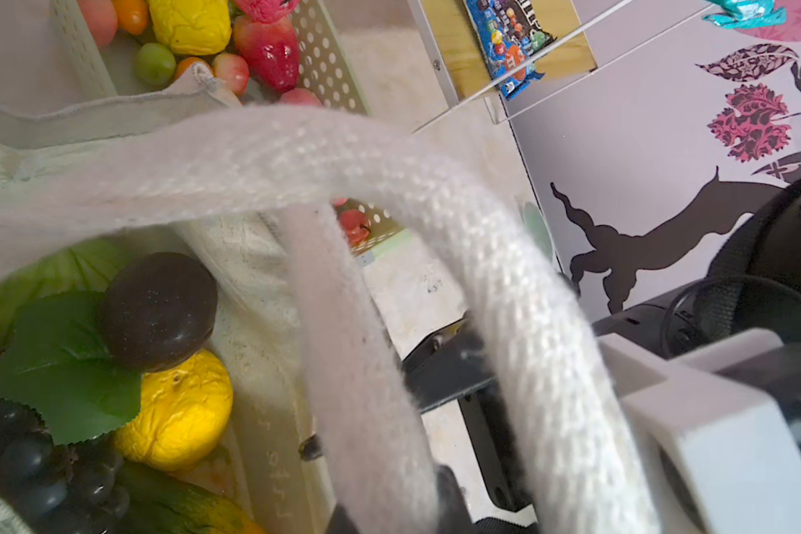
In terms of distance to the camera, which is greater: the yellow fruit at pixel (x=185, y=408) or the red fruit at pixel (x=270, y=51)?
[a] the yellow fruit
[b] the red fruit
b
